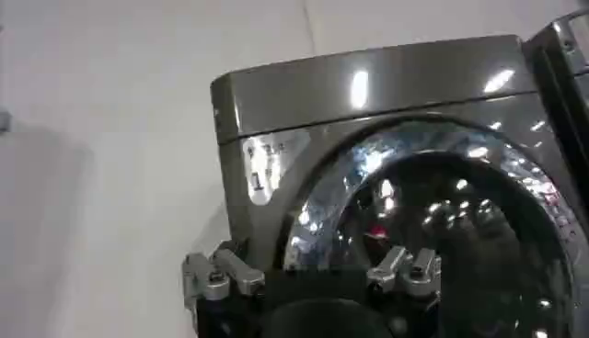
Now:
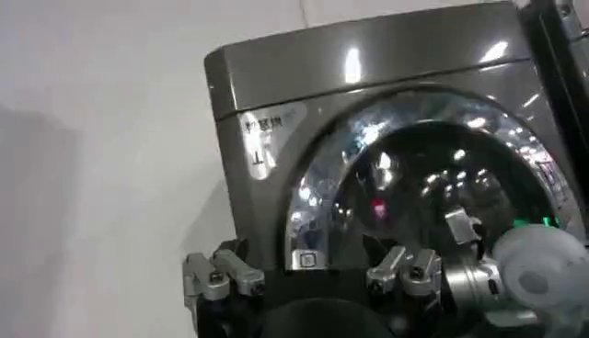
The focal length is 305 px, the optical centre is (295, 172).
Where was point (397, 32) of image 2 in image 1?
[401, 62]
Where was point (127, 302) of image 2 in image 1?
[125, 319]
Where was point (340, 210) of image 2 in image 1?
[341, 237]
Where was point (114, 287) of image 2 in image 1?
[113, 303]
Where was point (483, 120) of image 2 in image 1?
[485, 150]
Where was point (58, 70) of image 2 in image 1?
[73, 86]
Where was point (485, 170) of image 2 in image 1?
[488, 200]
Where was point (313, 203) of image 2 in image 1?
[314, 229]
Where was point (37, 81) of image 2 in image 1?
[52, 96]
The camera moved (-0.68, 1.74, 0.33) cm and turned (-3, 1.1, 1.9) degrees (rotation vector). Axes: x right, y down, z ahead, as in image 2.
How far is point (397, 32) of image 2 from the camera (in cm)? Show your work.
Match in image 1: (401, 62)
Lens distortion: small
Without the rotation = (401, 62) rotated by (3, -1.1, -1.9) degrees = (393, 41)
Parallax in y = 41 - 32 = 9 px, too small to triangulate
Depth ≈ 57.9 cm
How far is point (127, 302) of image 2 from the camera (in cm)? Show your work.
Match in image 1: (125, 319)
Lens distortion: small
Without the rotation = (125, 319) rotated by (3, -1.1, -1.9) degrees = (126, 307)
Parallax in y = 307 - 302 = 5 px, too small to triangulate
Depth ≈ 102.7 cm
